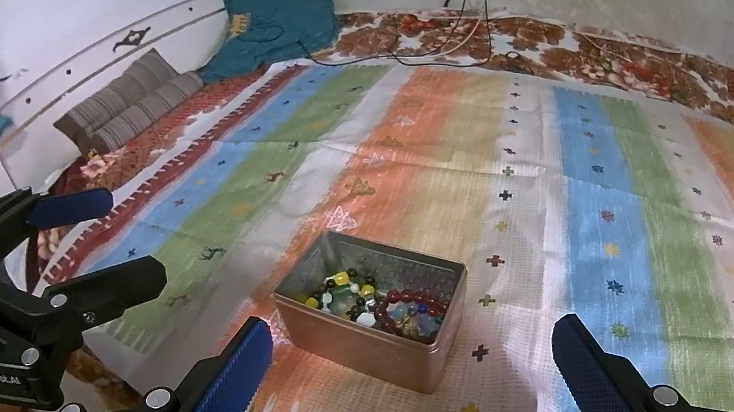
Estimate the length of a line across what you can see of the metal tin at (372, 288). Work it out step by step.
Physical size ≈ 11.3 cm
Edge pixels: (347, 366), (387, 245)
Size in the image = √((387 − 347)² + (366 − 245)²) = 127 px
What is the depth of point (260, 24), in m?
0.94
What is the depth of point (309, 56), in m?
0.94
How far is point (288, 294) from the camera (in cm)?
30.0
